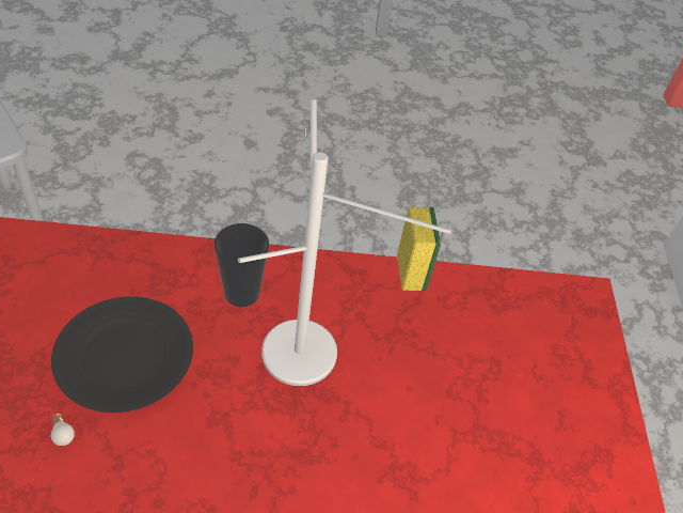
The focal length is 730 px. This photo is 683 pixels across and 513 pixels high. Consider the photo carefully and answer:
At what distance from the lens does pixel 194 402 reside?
115.4 centimetres

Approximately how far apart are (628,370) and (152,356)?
81.2 centimetres

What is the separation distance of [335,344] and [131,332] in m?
0.334

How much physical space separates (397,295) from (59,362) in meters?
0.571

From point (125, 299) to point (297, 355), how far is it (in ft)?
0.996

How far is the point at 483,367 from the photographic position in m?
1.247

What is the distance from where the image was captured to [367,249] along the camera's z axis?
2.232 metres

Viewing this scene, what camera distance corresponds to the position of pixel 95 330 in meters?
1.211

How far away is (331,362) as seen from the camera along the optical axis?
1207 millimetres

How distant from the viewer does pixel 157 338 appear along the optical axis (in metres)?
1.216

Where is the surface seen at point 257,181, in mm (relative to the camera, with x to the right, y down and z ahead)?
(-268, -241, 2367)

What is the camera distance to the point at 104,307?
4.043 feet

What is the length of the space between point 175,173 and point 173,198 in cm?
10.7

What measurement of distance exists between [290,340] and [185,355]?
0.171 metres

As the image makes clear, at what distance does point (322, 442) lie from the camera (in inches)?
44.54

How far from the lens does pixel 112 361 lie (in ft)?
3.875

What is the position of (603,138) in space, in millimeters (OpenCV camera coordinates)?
(975, -439, 2692)

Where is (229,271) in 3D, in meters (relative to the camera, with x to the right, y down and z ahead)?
(-0.147, 0.020, 0.976)
